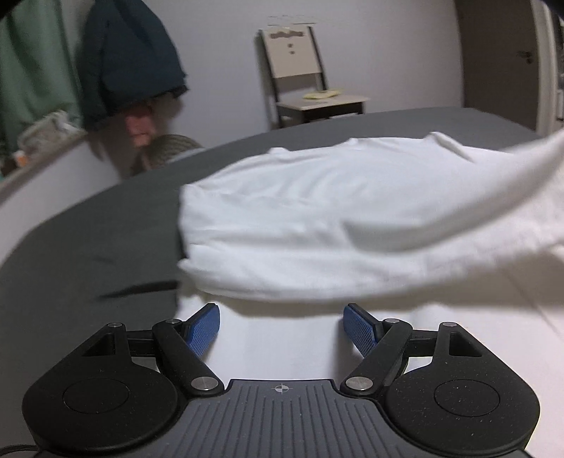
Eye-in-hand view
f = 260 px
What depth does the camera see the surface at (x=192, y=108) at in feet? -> 4.8 ft
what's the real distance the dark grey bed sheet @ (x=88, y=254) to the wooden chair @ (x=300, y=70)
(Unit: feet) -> 5.5 ft
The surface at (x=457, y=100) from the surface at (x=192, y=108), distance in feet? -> 8.3 ft
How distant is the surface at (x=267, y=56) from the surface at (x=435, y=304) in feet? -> 5.8 ft
